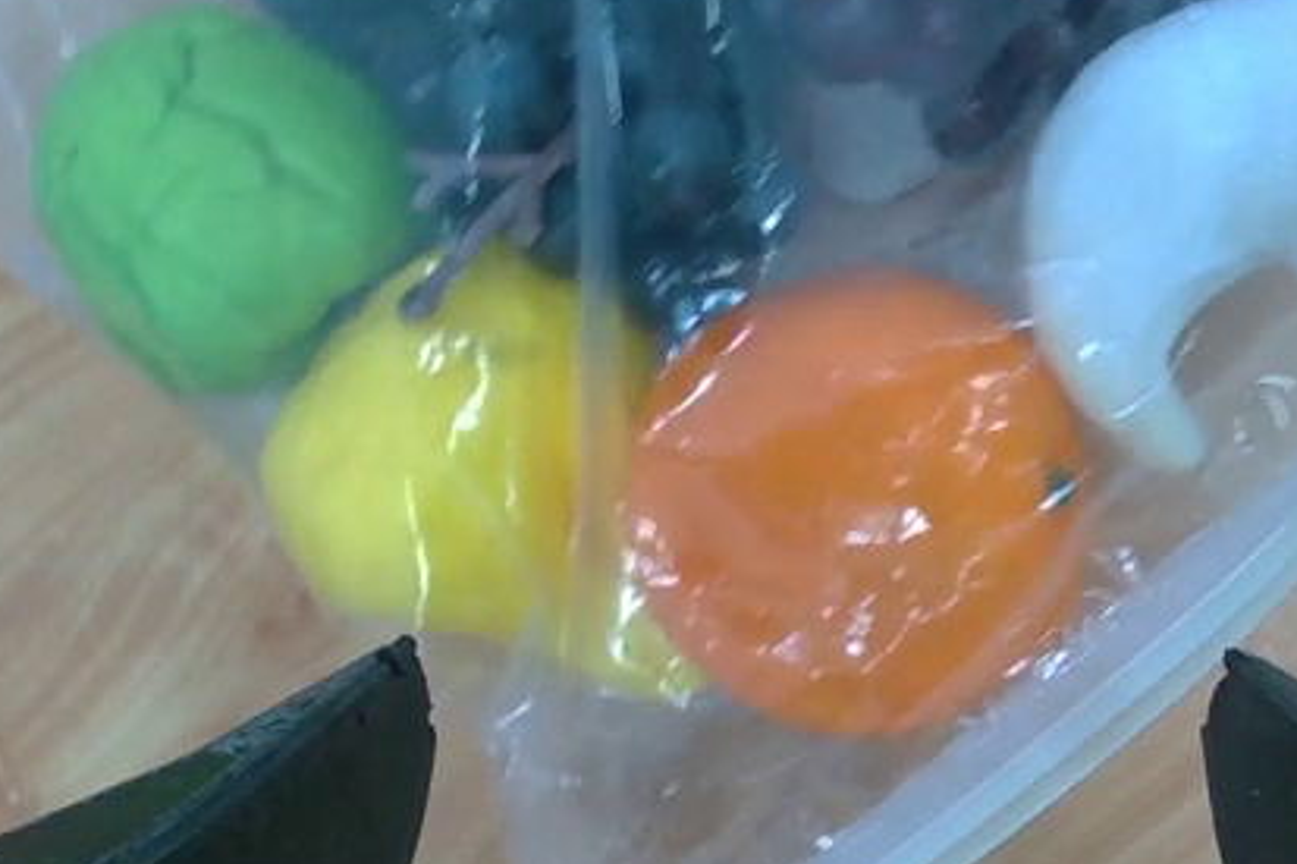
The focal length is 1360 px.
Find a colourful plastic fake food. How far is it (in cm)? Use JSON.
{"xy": [858, 460], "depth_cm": 19.5}
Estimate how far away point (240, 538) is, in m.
0.289
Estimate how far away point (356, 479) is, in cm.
20.9
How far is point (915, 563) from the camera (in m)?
0.198
